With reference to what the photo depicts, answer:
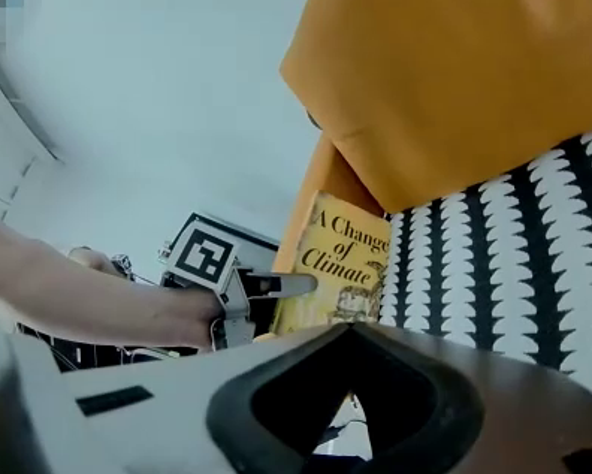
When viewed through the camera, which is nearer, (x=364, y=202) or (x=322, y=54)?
(x=322, y=54)

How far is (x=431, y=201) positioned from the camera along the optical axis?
0.30m

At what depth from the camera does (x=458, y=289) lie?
0.22 meters

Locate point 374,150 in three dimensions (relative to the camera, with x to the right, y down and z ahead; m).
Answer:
(0.114, -0.130, 0.308)

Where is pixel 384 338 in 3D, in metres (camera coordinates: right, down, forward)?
(0.035, 0.044, 0.087)

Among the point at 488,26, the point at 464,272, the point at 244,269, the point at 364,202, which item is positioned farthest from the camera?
the point at 364,202

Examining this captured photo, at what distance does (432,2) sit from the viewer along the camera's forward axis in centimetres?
11.0

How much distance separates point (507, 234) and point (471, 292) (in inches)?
2.99

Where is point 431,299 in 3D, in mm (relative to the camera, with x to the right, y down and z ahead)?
(168, 86, 254)

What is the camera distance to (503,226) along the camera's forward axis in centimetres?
17.6

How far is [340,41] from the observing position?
0.710 ft

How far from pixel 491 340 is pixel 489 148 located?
208 millimetres

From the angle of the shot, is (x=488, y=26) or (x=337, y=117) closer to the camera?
(x=488, y=26)

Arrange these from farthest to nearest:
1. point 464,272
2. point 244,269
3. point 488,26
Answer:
point 244,269 → point 464,272 → point 488,26

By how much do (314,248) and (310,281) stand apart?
0.182 ft

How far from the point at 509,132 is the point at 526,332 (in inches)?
7.95

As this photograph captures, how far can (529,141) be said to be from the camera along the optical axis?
13.7 cm

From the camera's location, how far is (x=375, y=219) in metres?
0.39

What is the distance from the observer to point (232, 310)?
281mm

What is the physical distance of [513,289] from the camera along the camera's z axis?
0.15m

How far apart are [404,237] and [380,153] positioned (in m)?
0.14

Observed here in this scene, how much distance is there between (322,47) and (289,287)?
1.115 feet

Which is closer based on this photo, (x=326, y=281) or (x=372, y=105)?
(x=372, y=105)
